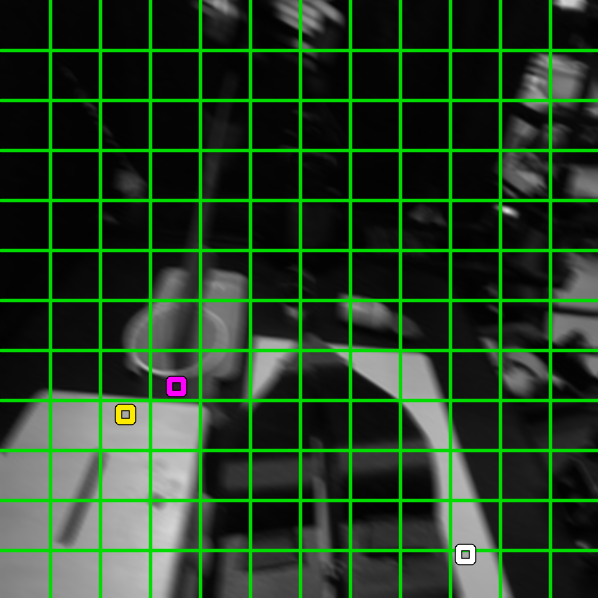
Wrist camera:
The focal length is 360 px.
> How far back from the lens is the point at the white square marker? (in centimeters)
38.7
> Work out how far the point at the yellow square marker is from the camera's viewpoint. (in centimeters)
30.7
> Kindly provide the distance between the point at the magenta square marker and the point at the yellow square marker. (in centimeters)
5.9
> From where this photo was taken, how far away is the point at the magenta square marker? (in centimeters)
35.9
